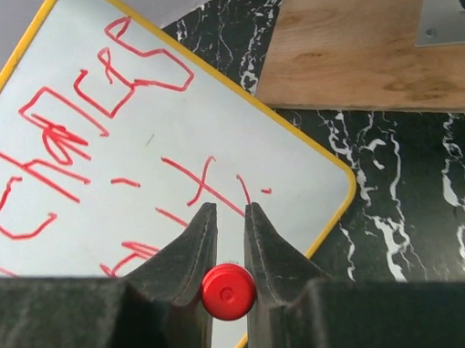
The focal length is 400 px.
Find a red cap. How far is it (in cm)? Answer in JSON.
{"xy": [228, 281], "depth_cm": 9.1}
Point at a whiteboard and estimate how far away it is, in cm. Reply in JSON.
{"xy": [115, 138], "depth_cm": 28.9}
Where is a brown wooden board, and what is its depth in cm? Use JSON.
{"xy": [346, 63], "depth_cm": 39.9}
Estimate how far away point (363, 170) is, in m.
0.365
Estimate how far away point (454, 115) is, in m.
0.332
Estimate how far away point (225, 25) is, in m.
0.557
